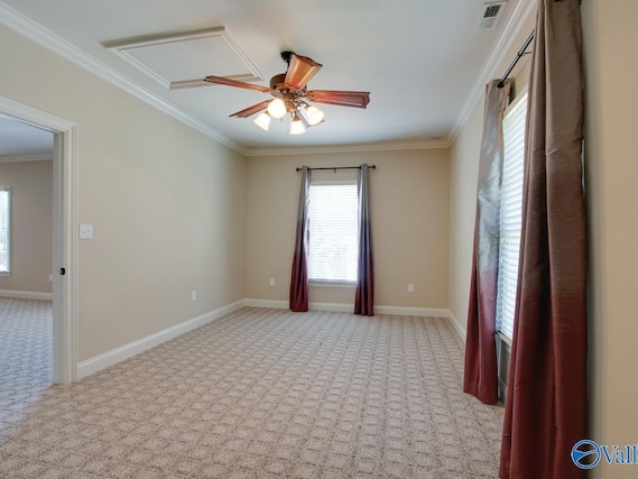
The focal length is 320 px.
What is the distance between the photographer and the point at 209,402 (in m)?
2.36

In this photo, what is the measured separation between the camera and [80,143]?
2.72 meters

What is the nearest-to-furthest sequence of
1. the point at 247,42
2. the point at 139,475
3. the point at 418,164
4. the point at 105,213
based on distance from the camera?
the point at 139,475 < the point at 247,42 < the point at 105,213 < the point at 418,164

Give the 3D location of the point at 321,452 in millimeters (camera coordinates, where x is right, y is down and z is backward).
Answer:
(13, 1202, -1826)

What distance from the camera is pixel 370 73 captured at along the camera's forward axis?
9.46 feet

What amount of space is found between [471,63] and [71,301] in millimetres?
3838

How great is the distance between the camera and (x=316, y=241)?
544cm

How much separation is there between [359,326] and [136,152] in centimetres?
338

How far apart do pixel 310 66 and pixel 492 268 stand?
193 cm

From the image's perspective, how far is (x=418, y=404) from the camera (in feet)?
7.75

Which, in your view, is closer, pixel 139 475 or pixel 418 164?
pixel 139 475

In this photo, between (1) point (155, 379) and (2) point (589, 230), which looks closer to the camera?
(2) point (589, 230)

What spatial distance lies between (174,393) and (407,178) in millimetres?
4199

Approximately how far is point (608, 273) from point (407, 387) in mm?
1816

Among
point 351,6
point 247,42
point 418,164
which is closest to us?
point 351,6

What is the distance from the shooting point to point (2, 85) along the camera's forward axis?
2.19 m

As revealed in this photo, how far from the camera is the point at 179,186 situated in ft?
13.0

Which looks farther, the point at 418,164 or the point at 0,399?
the point at 418,164

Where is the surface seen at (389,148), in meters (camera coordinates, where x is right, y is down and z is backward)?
(1.12, -1.45, -5.13)

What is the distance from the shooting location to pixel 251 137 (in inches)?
192

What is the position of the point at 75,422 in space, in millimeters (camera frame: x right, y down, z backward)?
(-1566, 1176, -2097)

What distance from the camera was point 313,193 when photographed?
5430 millimetres

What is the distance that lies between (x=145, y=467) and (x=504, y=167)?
117 inches
